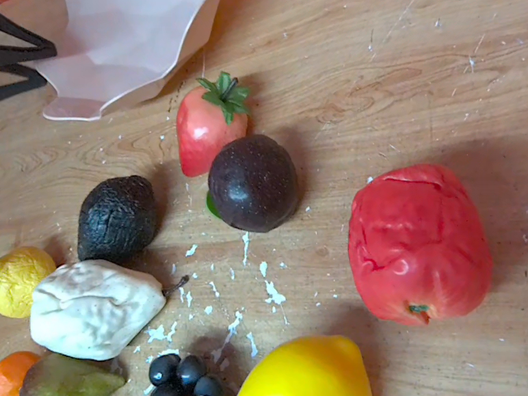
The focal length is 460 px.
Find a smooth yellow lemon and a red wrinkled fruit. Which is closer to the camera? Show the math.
Smooth yellow lemon: pixel (13, 273), depth ~ 40.0 cm
Red wrinkled fruit: pixel (418, 247), depth ~ 20.4 cm
Depths: 20.4 < 40.0
Closer to the camera: red wrinkled fruit
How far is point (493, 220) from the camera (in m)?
0.259
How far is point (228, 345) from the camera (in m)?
0.314
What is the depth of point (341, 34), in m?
0.373
